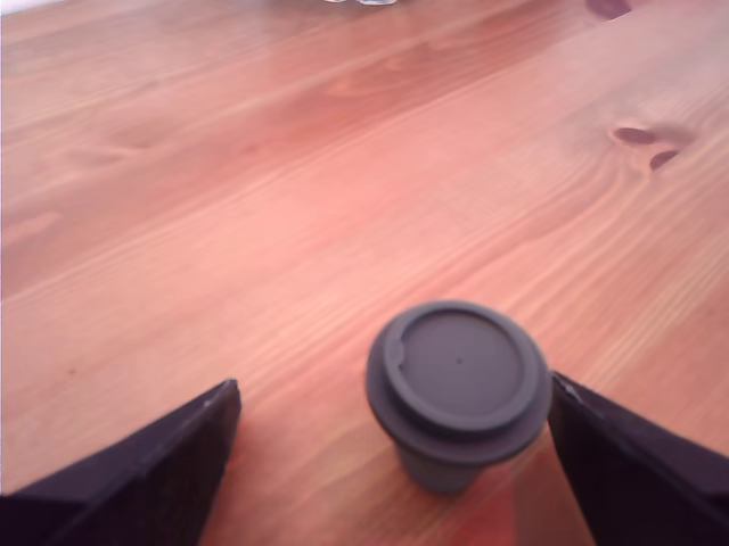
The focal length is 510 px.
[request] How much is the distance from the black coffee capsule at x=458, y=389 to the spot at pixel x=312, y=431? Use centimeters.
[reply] 5.2
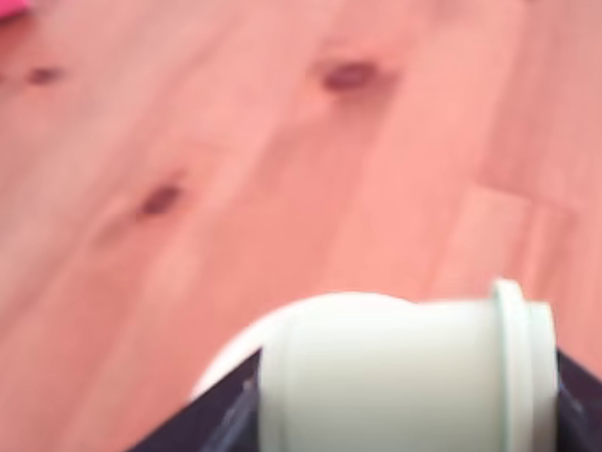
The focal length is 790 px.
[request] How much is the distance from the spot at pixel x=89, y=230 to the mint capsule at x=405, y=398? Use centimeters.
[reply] 24.5
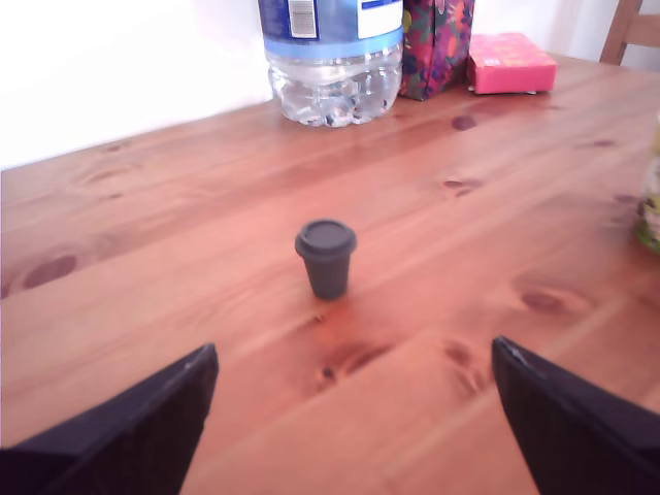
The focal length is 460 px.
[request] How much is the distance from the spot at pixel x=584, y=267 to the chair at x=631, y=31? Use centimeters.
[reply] 71.4
